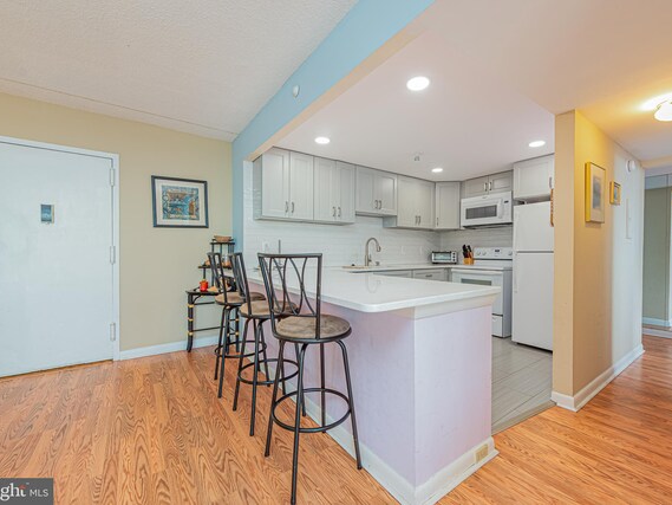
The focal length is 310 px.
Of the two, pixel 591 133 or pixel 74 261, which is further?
pixel 74 261

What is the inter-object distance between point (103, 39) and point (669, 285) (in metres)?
6.52

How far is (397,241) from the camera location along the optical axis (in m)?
4.88

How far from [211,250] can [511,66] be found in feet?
10.5

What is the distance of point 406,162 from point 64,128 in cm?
352

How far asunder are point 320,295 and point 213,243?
2272 mm

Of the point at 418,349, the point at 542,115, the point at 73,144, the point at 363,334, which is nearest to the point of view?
the point at 418,349

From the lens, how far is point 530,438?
1.76 metres

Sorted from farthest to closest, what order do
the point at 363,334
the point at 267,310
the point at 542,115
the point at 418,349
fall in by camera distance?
1. the point at 542,115
2. the point at 267,310
3. the point at 363,334
4. the point at 418,349

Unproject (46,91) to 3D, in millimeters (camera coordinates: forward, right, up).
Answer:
(2629, -2353, 1313)

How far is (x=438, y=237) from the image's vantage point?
5417 millimetres

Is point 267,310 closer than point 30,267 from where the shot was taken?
Yes

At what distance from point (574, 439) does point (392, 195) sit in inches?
132

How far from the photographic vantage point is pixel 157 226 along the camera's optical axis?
3.29 meters

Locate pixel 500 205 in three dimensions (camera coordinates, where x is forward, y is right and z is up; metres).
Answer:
(4.09, 2.25, 0.65)

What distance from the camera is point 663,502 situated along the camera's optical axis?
50.4 inches

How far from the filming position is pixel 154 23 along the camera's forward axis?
180 centimetres

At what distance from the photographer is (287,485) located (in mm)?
1434

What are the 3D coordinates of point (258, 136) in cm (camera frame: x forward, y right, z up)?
(290, -72, 108)

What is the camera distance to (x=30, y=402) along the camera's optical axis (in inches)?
90.6

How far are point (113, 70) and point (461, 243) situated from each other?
4792 mm

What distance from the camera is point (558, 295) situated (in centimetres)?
214
